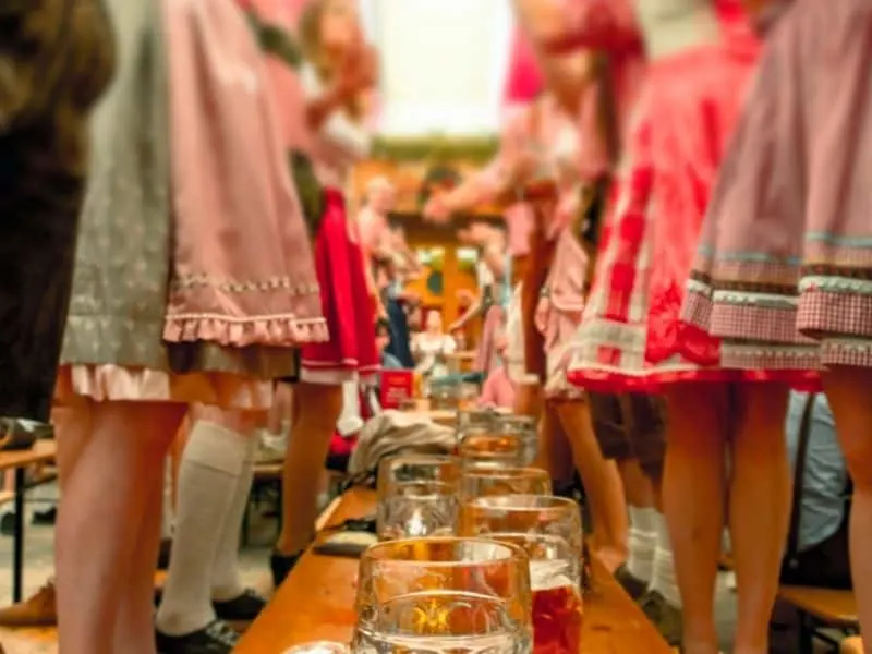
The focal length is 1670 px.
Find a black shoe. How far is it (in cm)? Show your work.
Pixel: (664, 617)
Opposite edges: (645, 593), (680, 645)
Size in the image = √((680 − 645)² + (645 − 593)²) = 63 px
Real size ≈ 10.9 cm
Distance from the camera = focal length × real size / size in the image = 1670 × 10.9 / 63 = 288.9 cm
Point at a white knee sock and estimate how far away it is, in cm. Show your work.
Pixel: (200, 525)
Opposite edges: (178, 634), (219, 427)
Size in the image = √((219 − 178)² + (634 − 427)²) = 211 px
Real size ≈ 35.1 cm
Distance from the camera = focal length × real size / size in the image = 1670 × 35.1 / 211 = 277.8 cm
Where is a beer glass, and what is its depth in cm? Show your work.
Pixel: (504, 481)
Opposite edges: (460, 482), (550, 481)
Size in the image = √((550 − 460)² + (482 − 481)²) = 90 px
Real size ≈ 11.9 cm
Distance from the camera = focal length × real size / size in the image = 1670 × 11.9 / 90 = 220.8 cm
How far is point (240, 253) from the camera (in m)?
1.75
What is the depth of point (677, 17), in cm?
158.3
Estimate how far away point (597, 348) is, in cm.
203.7
